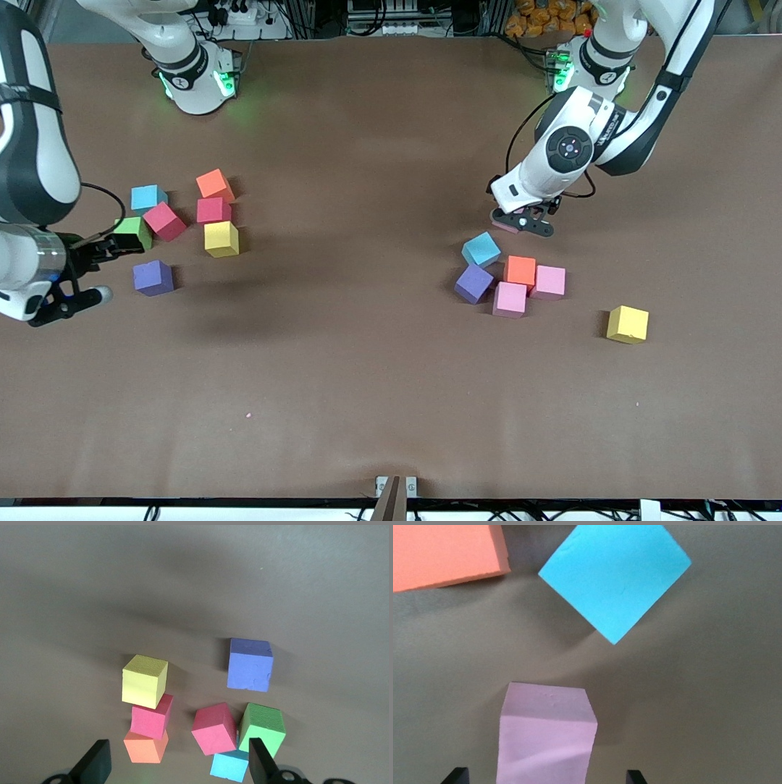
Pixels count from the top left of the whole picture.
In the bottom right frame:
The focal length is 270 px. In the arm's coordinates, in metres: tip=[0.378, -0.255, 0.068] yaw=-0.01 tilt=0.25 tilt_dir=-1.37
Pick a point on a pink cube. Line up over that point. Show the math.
Pink cube: at (545, 739)
Going straight down, the gripper lands at: (547, 764)
Gap right in the image ≈ 0.000 m
Gap up in the image ≈ 0.020 m
Image right, in the arm's axes = (cos(yaw), sin(yaw)) = (cos(-0.01), sin(-0.01)) = (1.000, -0.010)
Image up, in the arm's axes = (-sin(yaw), cos(yaw)) = (0.010, 1.000)
Move = gap right × image right + gap up × image up = 0.000 × (1.000, -0.010) + 0.020 × (0.010, 1.000) = (0.000, 0.020) m
New position = tip + move = (0.378, -0.255) + (0.000, 0.020) = (0.378, -0.235) m
Distance to move = √(0.000² + 0.020²) = 0.02000 m
Lined up to begin with (within 0.02 m)? 0.02000 ≥ 0.02, so no
